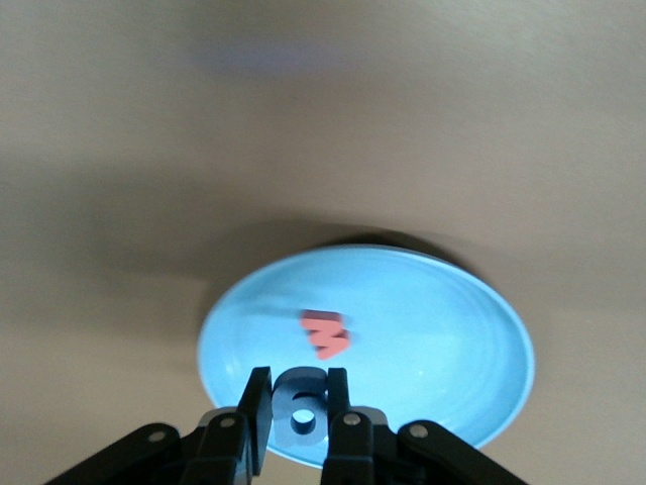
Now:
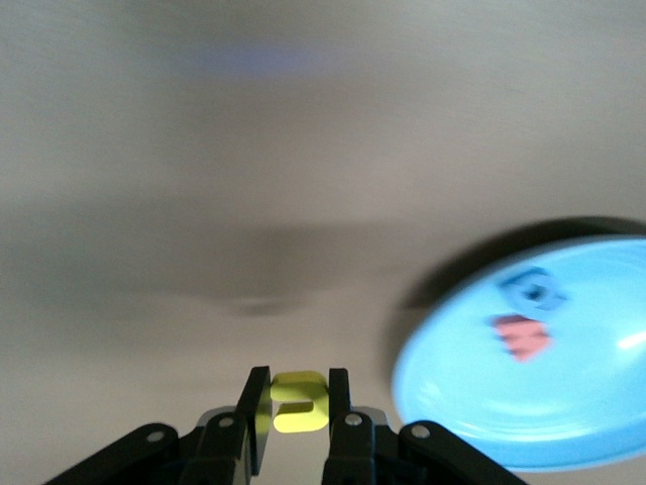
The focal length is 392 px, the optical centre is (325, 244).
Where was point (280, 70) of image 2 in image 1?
[74, 41]
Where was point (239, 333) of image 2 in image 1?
[66, 295]
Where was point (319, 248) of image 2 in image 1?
[131, 219]
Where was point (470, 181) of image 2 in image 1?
[261, 175]
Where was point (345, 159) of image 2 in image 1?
[144, 136]
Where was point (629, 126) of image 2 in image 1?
[396, 144]
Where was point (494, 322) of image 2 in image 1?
[299, 318]
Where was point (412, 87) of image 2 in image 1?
[196, 77]
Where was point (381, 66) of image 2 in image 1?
[165, 52]
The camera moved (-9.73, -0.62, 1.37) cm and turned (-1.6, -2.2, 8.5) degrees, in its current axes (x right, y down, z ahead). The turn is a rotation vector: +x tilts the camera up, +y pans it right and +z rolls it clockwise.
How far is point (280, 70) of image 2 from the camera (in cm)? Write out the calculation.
Same point in image 1: (74, 41)
Lens distortion: small
Corrected for the turn = (74, 41) rotated by (1.6, 2.2, -8.5) degrees = (64, 70)
Disparity in x = 64 - 280 = -216 px
Pixels from centre = 64 - 325 = -261 px
Depth = (focal length × move right - pixels from centre × move ahead) / disparity = (392 × (-9.73) - (-261) × 1.37) / (-216) = (-3814.16 - (-357.57)) / (-216) = -3456.59 / (-216) = 16.0 cm
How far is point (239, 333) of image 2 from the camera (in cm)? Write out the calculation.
Same point in image 1: (66, 295)
Lens distortion: small
Corrected for the turn = (66, 295) rotated by (1.6, 2.2, -8.5) degrees = (97, 318)
Disparity in x = 97 - 239 = -142 px
Pixels from centre = 97 - 325 = -228 px
Depth = (focal length × move right - pixels from centre × move ahead) / disparity = (392 × (-9.73) - (-228) × 1.37) / (-142) = (-3814.16 - (-312.36)) / (-142) = -3501.8 / (-142) = 24.7 cm
